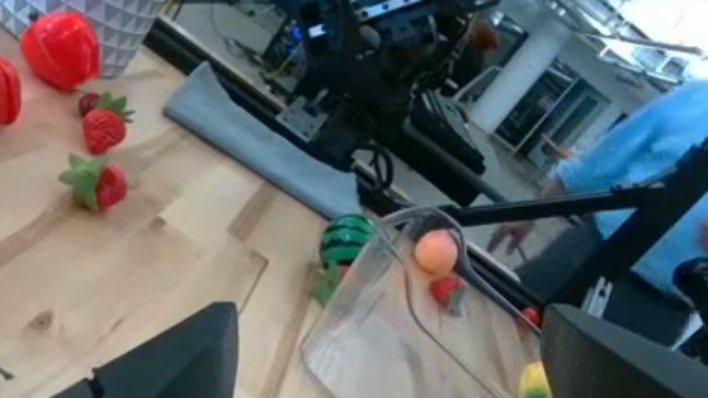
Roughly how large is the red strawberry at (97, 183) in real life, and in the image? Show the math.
Physical span: about 3.2 cm
Edges: (69, 170), (124, 197)
Span in pixels = sqrt((124 - 69)^2 + (197 - 170)^2) = 61 px
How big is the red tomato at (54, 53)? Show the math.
Physical span: about 4.9 cm
Edges: (32, 67), (93, 31)
Span in pixels = sqrt((93 - 32)^2 + (67 - 31)^2) = 71 px
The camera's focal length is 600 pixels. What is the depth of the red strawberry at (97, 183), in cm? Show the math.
Depth = focal length * physical span / span in pixels = 600 * 3.2 / 61 = 31.5 cm
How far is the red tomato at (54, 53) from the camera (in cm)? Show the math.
Depth = focal length * physical span / span in pixels = 600 * 4.9 / 71 = 41.4 cm
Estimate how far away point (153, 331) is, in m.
0.281
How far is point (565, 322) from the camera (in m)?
0.098
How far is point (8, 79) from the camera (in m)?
0.332
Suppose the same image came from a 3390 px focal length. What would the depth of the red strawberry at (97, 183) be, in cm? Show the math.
Depth = focal length * physical span / span in pixels = 3390 * 3.2 / 61 = 177.8 cm
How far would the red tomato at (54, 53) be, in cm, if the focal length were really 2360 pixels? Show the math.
Depth = focal length * physical span / span in pixels = 2360 * 4.9 / 71 = 162.9 cm
